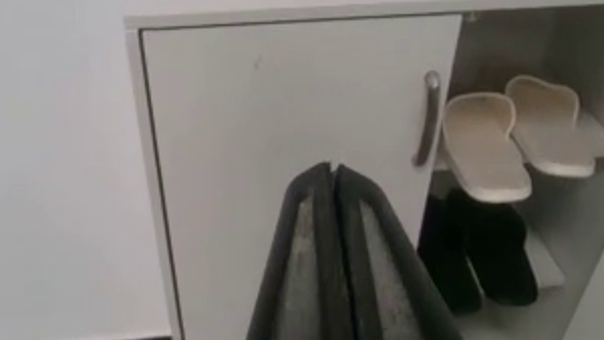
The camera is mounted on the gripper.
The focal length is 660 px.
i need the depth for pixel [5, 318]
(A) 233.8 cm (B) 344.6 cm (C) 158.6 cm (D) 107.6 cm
D
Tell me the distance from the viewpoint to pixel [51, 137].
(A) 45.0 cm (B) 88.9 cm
B
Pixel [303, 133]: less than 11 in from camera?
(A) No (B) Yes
A
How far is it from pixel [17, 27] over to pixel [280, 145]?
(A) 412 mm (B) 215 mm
A
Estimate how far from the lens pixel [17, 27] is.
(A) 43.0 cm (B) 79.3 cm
B
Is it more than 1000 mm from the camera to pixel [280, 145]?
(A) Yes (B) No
B
